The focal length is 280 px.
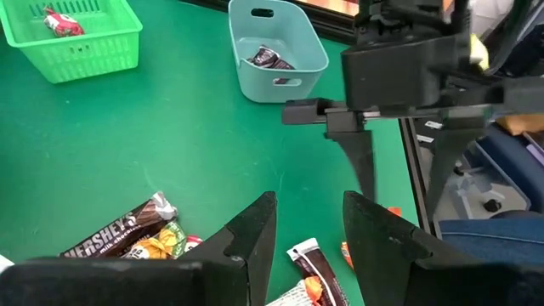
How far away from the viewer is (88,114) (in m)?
0.28

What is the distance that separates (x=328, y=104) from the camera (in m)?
0.23

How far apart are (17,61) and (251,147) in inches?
10.82

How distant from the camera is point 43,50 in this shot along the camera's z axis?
0.25 meters

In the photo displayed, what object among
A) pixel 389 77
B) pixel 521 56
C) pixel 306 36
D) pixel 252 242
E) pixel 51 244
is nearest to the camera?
pixel 252 242

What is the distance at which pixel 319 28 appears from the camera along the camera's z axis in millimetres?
457

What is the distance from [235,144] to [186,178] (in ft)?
0.21

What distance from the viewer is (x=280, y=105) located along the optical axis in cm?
34.4

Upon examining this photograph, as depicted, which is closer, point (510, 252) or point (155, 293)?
point (155, 293)

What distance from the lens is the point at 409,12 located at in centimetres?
16.4

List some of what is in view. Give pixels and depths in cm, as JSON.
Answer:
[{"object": "pale blue tray", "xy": [276, 47], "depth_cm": 41.1}, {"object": "green basket", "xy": [76, 38], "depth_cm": 25.9}]

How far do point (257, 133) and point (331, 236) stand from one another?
0.446 ft

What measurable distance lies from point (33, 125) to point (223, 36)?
259 mm

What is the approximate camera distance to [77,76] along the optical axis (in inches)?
11.66

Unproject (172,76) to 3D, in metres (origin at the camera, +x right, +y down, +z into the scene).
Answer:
(-0.124, -0.098, 0.336)

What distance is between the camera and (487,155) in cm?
89.6

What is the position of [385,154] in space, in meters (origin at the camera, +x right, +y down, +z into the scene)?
(0.135, -0.002, 0.333)

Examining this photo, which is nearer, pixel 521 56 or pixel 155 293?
pixel 155 293
